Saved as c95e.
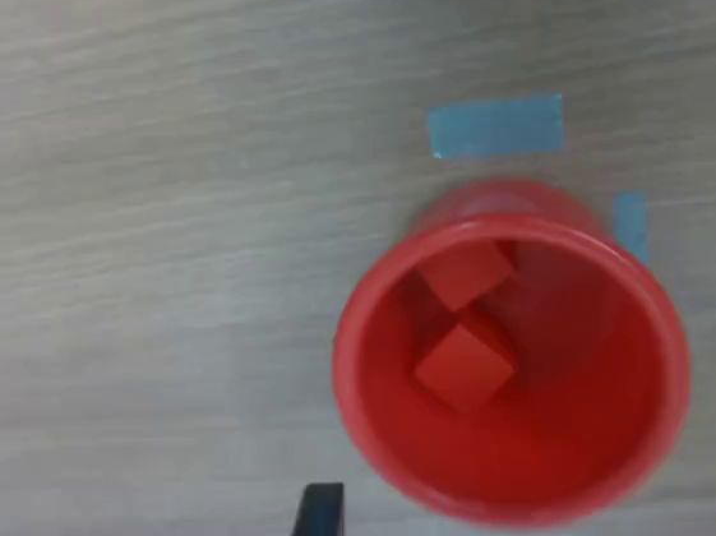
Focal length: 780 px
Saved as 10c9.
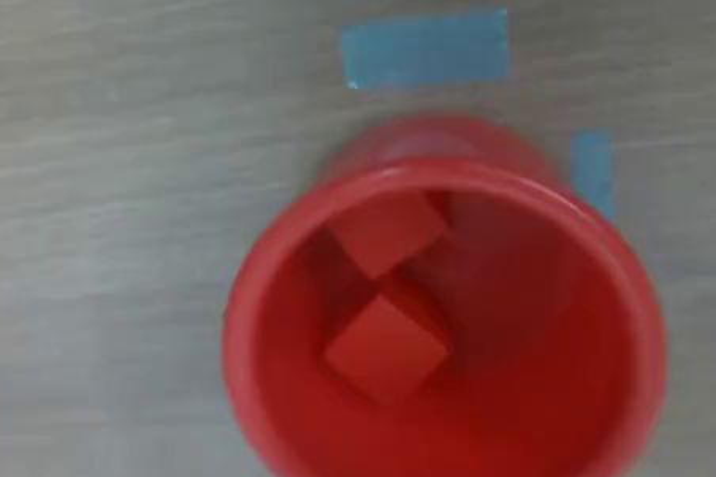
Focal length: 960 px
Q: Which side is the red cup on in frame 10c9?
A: right
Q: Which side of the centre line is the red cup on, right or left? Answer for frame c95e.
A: right
